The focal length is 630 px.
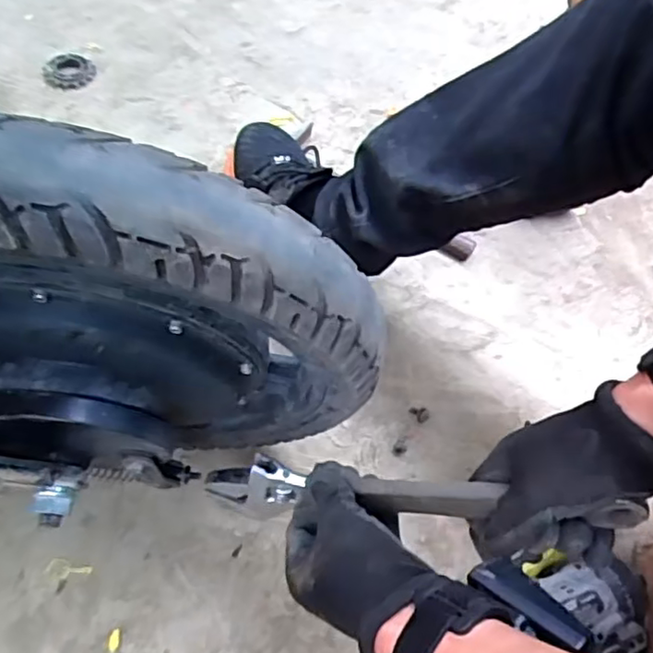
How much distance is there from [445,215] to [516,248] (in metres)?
0.274

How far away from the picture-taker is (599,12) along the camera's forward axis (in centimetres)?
40.8

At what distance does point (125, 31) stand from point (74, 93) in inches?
6.50

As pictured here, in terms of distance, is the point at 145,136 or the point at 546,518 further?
the point at 145,136

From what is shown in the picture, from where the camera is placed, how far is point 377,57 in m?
0.918

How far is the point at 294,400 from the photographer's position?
1.514ft

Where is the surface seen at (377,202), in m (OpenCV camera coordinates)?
(0.043, -0.104, 0.531)

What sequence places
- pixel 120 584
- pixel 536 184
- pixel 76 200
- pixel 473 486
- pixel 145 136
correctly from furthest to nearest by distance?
pixel 145 136, pixel 120 584, pixel 536 184, pixel 473 486, pixel 76 200

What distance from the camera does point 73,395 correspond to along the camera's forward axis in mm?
347

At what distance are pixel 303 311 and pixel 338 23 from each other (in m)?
0.822

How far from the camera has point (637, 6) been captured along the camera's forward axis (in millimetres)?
380

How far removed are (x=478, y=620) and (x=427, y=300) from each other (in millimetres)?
439

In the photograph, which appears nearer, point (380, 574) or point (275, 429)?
point (380, 574)

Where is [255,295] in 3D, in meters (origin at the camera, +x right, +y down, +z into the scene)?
(-0.032, -0.014, 0.285)

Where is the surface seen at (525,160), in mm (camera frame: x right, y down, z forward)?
(142, -119, 452)

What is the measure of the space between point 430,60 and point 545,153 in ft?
1.789

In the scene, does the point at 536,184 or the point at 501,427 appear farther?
the point at 501,427

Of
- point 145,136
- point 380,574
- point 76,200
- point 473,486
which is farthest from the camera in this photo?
point 145,136

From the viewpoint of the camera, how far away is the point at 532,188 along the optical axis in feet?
1.531

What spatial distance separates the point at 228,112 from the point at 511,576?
691 mm

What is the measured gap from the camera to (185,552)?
54.1cm

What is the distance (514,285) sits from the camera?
716 millimetres

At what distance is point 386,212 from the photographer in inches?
20.77
